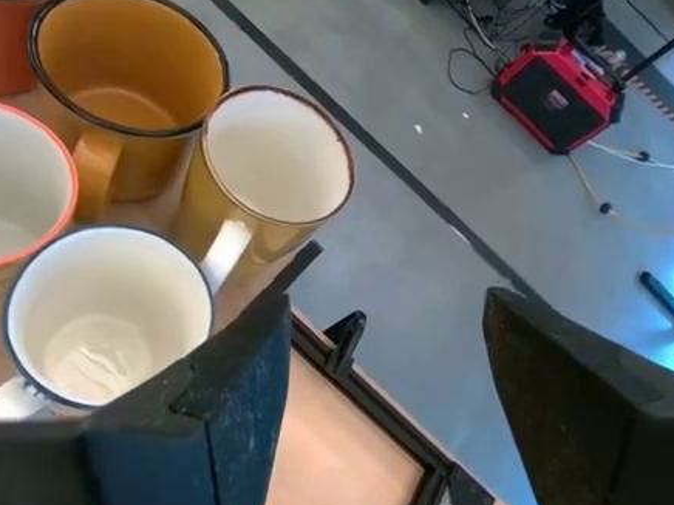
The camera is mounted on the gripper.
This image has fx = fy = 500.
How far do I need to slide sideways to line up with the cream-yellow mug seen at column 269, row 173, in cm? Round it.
5 cm to the left
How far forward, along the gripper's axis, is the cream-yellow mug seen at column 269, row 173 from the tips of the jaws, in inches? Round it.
7 in
